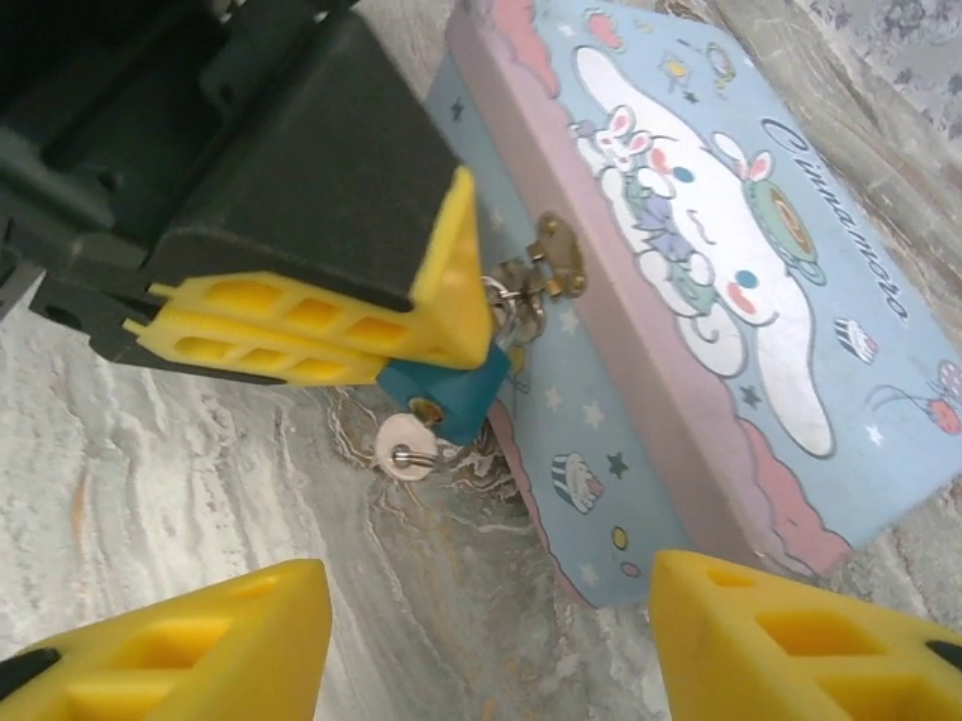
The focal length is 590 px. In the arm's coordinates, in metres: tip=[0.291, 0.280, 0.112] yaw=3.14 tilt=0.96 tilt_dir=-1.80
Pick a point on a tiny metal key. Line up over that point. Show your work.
Tiny metal key: pixel (402, 446)
Where the gripper would land: (394, 623)
Gap right in the image ≈ -0.012 m
Gap up in the image ≈ 0.029 m
Image right, in the arm's axes = (cos(yaw), sin(yaw)) = (cos(3.14), sin(3.14)) = (-1.000, 0.002)
Image up, in the arm's axes = (-sin(yaw), cos(yaw)) = (-0.002, -1.000)
Move = gap right · image right + gap up · image up = -0.012 · (-1.000, 0.002) + 0.029 · (-0.002, -1.000) = (0.012, -0.029) m
Goal = tip + move = (0.291, 0.280) + (0.012, -0.029) = (0.303, 0.251) m
Distance to move = √(0.012² + (-0.029)²) = 0.031 m
Lined up before the move (within 0.02 m)? 0.031 ≥ 0.02, so no
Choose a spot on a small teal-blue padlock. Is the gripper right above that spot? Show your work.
Small teal-blue padlock: pixel (453, 392)
Where the gripper would land: (394, 623)
Gap right in the image ≈ -0.002 m
Gap up in the image ≈ 0.040 m
Image right, in the arm's axes = (cos(yaw), sin(yaw)) = (cos(3.14), sin(3.14)) = (-1.000, 0.002)
Image up, in the arm's axes = (-sin(yaw), cos(yaw)) = (-0.002, -1.000)
Move = gap right · image right + gap up · image up = -0.002 · (-1.000, 0.002) + 0.040 · (-0.002, -1.000) = (0.002, -0.040) m
Goal = tip + move = (0.291, 0.280) + (0.002, -0.040) = (0.293, 0.240) m
Distance to move = √(0.002² + (-0.040)²) = 0.040 m
Lined up (within 0.02 m)? 0.040 ≥ 0.02, so no
